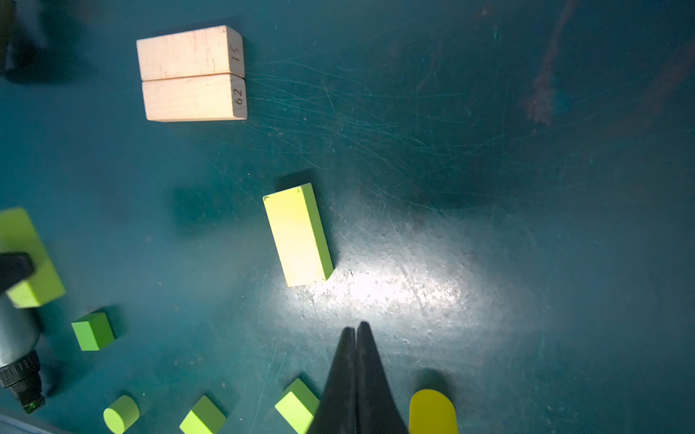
How far is the surface at column 597, row 85 away from the surface at column 583, row 71? Roughly is fine.
1 cm
What's the distance to the surface at column 169, row 391 from the camera position?
Options: 25 cm | 39 cm
25 cm
What's the depth to the surface at column 274, row 315?
Options: 13 cm | 46 cm | 30 cm | 19 cm
19 cm
Is the camera closer to the surface at column 150, row 70 than to the surface at column 428, row 53?
Options: No | Yes
No
What's the z-distance of the surface at column 82, row 85 from the camera?
Options: 11 cm | 21 cm
21 cm
depth of the surface at column 597, row 85
Options: 49 cm | 24 cm | 11 cm
11 cm
Camera-to-surface at column 583, row 71 range?
Options: 12 cm | 17 cm
12 cm
Say how far the surface at column 150, row 70 is from the surface at column 274, row 315.
Options: 33 cm | 19 cm
19 cm
